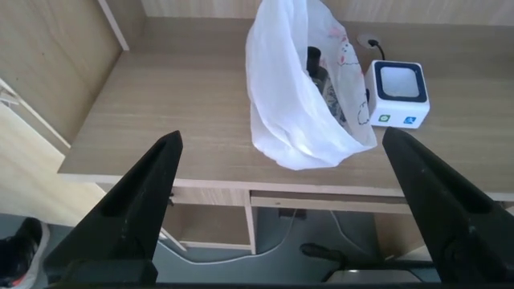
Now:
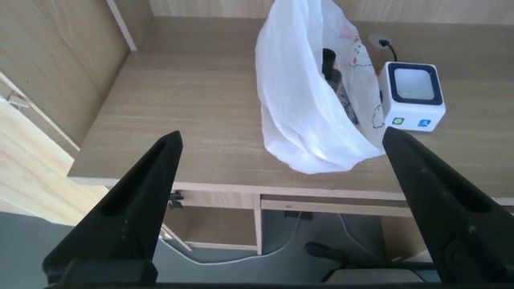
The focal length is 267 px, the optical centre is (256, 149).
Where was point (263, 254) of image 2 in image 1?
[257, 253]
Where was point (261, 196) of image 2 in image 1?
[250, 192]
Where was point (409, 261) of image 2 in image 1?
[401, 259]
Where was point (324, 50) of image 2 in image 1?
[309, 48]
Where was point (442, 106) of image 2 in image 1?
[427, 103]
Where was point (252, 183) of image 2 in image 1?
[241, 179]
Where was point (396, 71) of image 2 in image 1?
[382, 69]
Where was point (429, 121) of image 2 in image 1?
[414, 118]
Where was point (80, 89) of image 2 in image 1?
[72, 87]
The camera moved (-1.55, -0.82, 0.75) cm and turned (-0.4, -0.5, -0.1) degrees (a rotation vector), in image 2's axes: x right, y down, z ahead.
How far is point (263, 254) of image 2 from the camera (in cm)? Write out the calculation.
In image 1: (257, 253)
Lens distortion: small
Corrected for the turn = (257, 253) rotated by (0.4, 0.5, 0.1) degrees = (259, 251)
Disparity in x = 259 - 263 = -4 px, too small to triangulate
Estimated depth ≈ 103.6 cm
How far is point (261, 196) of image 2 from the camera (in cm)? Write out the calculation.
In image 1: (250, 192)
Lens distortion: small
Corrected for the turn = (250, 192) rotated by (0.4, 0.5, 0.1) degrees = (252, 190)
Disparity in x = 252 - 261 = -9 px, too small to triangulate
Estimated depth ≈ 50.6 cm
